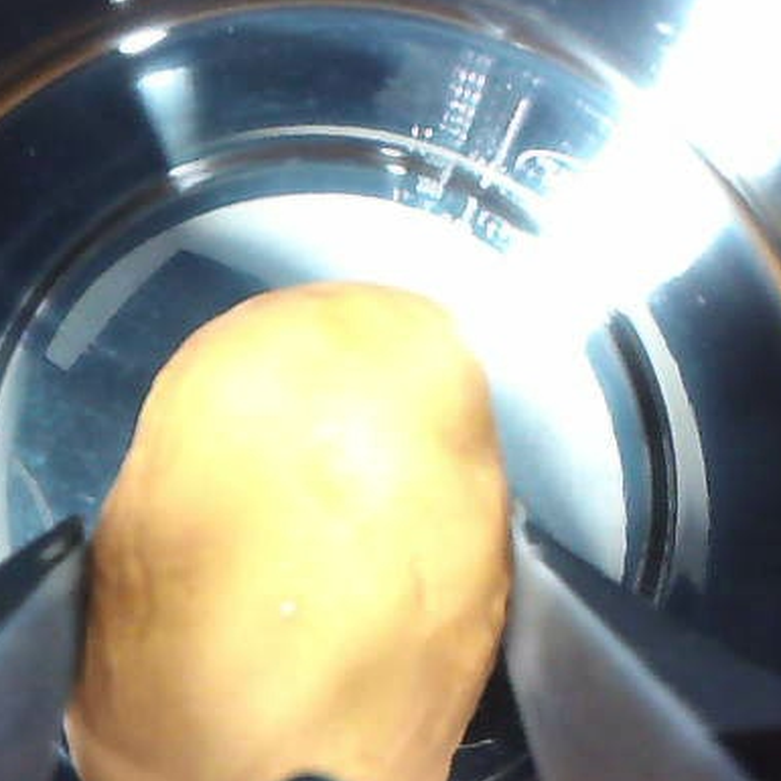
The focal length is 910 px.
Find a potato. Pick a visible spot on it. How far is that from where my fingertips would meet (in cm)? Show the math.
Where the fingertips would meet: at (295, 540), depth ≈ 13.4 cm
Potato: at (293, 550), depth ≈ 10.7 cm
Ahead = object depth - fingertip depth = 10.7 - 13.4 = -2.7 cm
Right of the fingertips ≈ 0.0 cm
Down from the fingertips ≈ -0.4 cm
Straight-line distance = sqrt(ahead^2 + right^2 + down^2) = sqrt((-2.7)^2 + 0.0^2 + (-0.4)^2) = 2.7 cm
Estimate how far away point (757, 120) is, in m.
0.14
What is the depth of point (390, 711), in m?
0.11
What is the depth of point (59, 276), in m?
0.18
